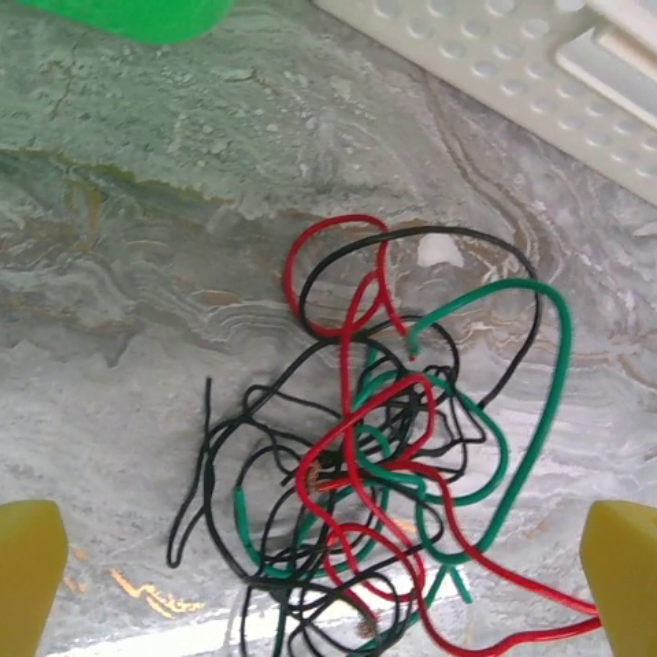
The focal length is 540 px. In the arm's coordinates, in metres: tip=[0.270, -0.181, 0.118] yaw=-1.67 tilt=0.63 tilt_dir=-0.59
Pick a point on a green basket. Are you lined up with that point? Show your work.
Green basket: at (151, 21)
Where the gripper would land, going straight down: (228, 457)
Offset right in the image ~ -0.030 m
Offset up in the image ~ 0.142 m
Image right, in the arm's axes = (cos(yaw), sin(yaw)) = (cos(-1.67), sin(-1.67)) = (-0.099, -0.995)
Image up, in the arm's axes = (-sin(yaw), cos(yaw)) = (0.995, -0.099)
Move = offset right * image right + offset up * image up = -0.030 * (-0.099, -0.995) + 0.142 * (0.995, -0.099) = (0.144, 0.016) m
Goal = tip + move = (0.270, -0.181) + (0.144, 0.016) = (0.414, -0.165) m
Length of the move = sqrt(0.144**2 + 0.016**2) = 0.145 m
Lined up (within 0.02 m)? 0.145 >= 0.02, so no
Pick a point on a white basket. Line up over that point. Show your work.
White basket: at (519, 55)
Where the gripper would land, going straight down: (228, 457)
Offset right in the image ~ 0.096 m
Offset up in the image ~ 0.142 m
Image right, in the arm's axes = (cos(yaw), sin(yaw)) = (cos(-1.67), sin(-1.67)) = (-0.099, -0.995)
Image up, in the arm's axes = (-sin(yaw), cos(yaw)) = (0.995, -0.099)
Move = offset right * image right + offset up * image up = 0.096 * (-0.099, -0.995) + 0.142 * (0.995, -0.099) = (0.132, -0.110) m
Goal = tip + move = (0.270, -0.181) + (0.132, -0.110) = (0.402, -0.291) m
Length of the move = sqrt(0.132**2 + (-0.110)**2) = 0.172 m
Lined up before moving (within 0.02 m)? 0.172 >= 0.02, so no
